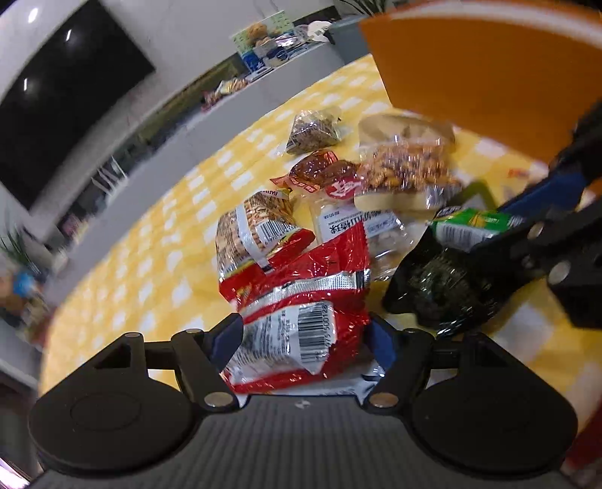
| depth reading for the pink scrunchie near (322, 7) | Not in the image. |
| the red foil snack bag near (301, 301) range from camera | 0.143 m. |
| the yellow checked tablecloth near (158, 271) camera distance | 0.325 m. |
